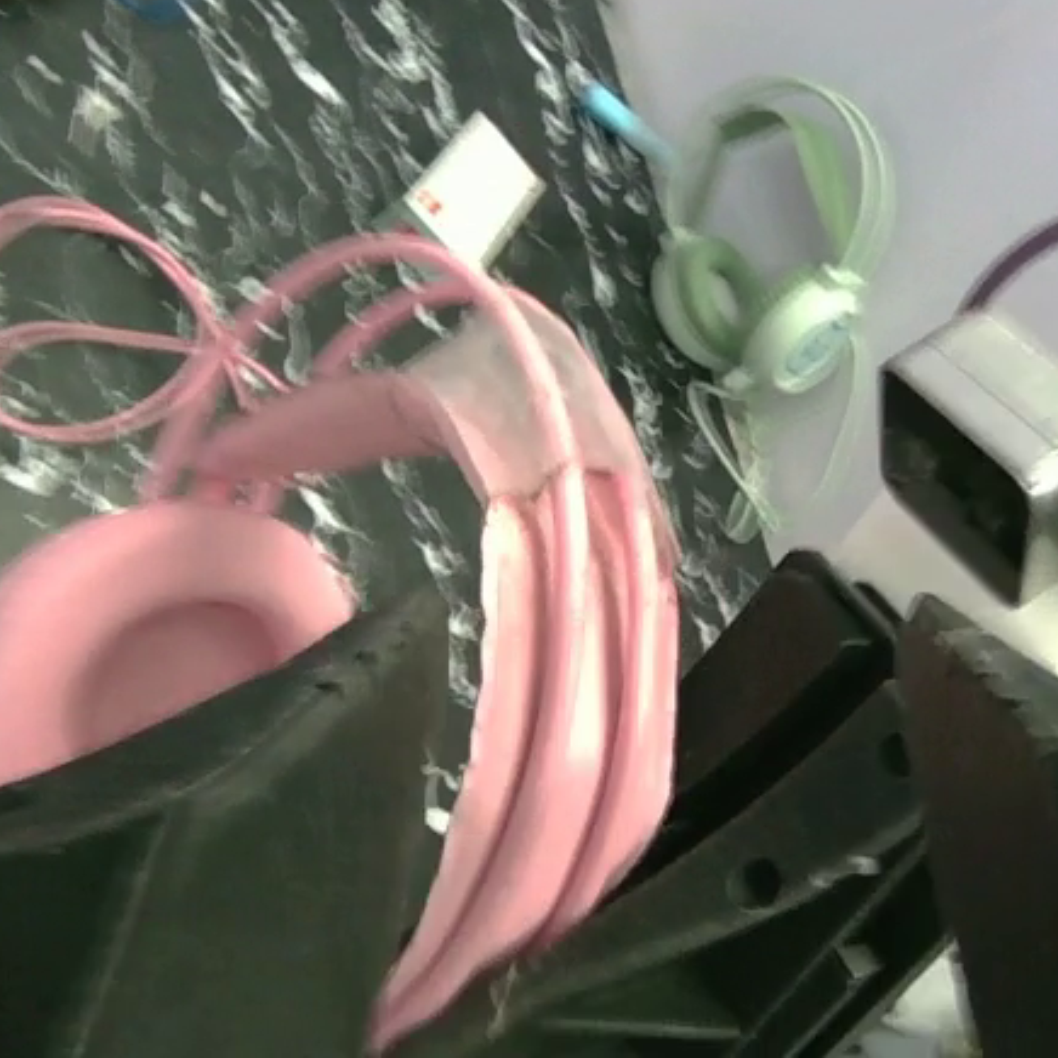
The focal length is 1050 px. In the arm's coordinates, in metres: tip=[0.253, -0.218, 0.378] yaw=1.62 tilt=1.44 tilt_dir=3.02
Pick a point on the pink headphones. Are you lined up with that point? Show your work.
Pink headphones: pixel (175, 595)
Spot straight below the gripper: (504, 656)
Error right in the image ≈ -0.023 m
Error up in the image ≈ 0.020 m
Image right, in the arm's axes = (cos(yaw), sin(yaw)) = (cos(1.62), sin(1.62)) = (-0.049, 0.999)
Image up, in the arm's axes = (-sin(yaw), cos(yaw)) = (-0.999, -0.049)
Move = error right × image right + error up × image up = -0.023 × (-0.049, 0.999) + 0.020 × (-0.999, -0.049) = (-0.019, -0.024) m
Goal = tip + move = (0.253, -0.218) + (-0.019, -0.024) = (0.234, -0.242) m
Length of the move = √((-0.019)² + (-0.024)²) = 0.031 m
Lined up (within 0.02 m)? 0.031 ≥ 0.02, so no
